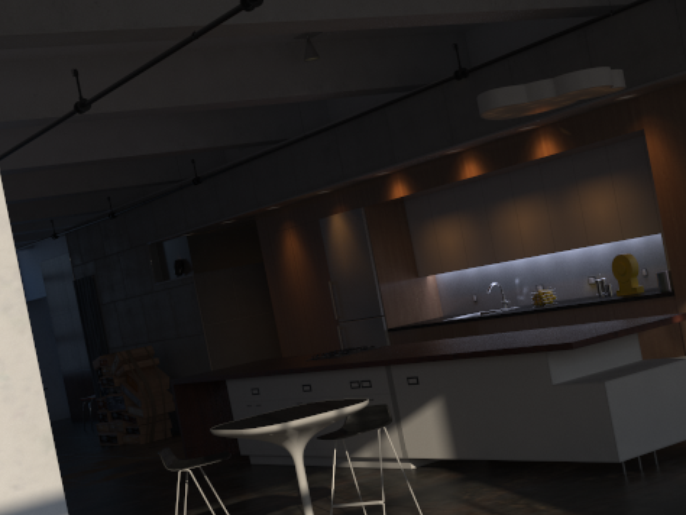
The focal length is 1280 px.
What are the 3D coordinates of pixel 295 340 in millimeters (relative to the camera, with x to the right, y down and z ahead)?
(-586, 1053, 16236)

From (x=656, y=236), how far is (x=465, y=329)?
237 cm

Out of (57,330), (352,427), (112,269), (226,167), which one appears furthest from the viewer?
(57,330)

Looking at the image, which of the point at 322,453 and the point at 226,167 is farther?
the point at 226,167

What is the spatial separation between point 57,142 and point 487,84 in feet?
16.4

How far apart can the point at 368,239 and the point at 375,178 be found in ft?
2.37

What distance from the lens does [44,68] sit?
433 inches

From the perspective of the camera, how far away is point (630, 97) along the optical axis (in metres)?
10.6

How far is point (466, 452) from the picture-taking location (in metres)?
9.89

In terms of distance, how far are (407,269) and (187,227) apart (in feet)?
12.6

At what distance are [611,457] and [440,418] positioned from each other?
1.92m

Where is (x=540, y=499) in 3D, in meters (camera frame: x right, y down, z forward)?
(1.29, 1.59, 8.27)

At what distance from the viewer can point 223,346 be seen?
57.1ft

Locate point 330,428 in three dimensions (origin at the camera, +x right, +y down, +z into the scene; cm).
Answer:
(-11, 155, 1160)

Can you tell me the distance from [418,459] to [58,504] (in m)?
9.11

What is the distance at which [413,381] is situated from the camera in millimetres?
10366

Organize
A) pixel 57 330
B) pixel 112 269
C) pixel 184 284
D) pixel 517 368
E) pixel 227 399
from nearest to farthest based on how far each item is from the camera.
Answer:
pixel 517 368, pixel 227 399, pixel 184 284, pixel 112 269, pixel 57 330

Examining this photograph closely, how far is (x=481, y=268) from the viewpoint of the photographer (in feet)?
46.2

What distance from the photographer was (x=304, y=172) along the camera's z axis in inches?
570

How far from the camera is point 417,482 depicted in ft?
32.7

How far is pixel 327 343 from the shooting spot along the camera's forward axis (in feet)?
51.1

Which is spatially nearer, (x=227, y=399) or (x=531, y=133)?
(x=531, y=133)
